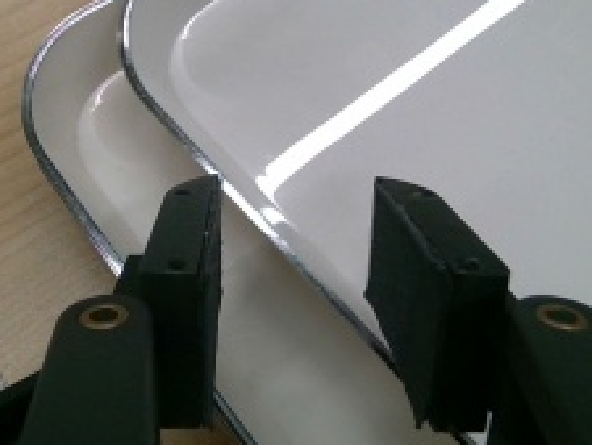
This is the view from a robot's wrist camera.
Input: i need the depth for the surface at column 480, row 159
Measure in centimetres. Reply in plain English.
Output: The surface at column 480, row 159 is at a depth of 15.2 cm.
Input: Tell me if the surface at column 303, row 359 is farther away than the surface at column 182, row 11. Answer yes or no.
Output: no
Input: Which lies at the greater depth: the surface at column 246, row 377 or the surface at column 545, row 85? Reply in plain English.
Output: Between the surface at column 545, row 85 and the surface at column 246, row 377, the one that lies farther from the camera is the surface at column 545, row 85.
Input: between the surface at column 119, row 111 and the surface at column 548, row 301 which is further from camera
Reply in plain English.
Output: Measured from the camera, the farther of the surface at column 119, row 111 and the surface at column 548, row 301 is the surface at column 119, row 111.
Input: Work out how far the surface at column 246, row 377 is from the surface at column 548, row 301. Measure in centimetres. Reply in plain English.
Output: The Euclidean distance from the surface at column 246, row 377 to the surface at column 548, row 301 measures 7.1 cm.
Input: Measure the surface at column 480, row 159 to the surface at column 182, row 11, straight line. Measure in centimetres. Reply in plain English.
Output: The Euclidean distance from the surface at column 480, row 159 to the surface at column 182, row 11 measures 8.9 cm.
